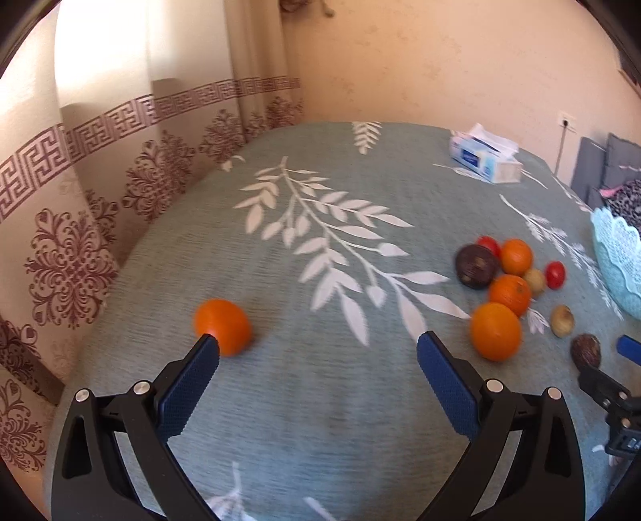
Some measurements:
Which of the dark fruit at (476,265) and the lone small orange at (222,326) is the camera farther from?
The dark fruit is deeper.
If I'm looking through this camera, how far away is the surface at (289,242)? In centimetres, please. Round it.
It's about 24 centimetres away.
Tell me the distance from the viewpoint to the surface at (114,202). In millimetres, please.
Roughly 264 millimetres from the viewpoint.
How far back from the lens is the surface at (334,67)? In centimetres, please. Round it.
Close to 84 centimetres.
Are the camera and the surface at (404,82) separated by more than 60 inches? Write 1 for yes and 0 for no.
0
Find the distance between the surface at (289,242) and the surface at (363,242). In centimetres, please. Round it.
They're about 7 centimetres apart.
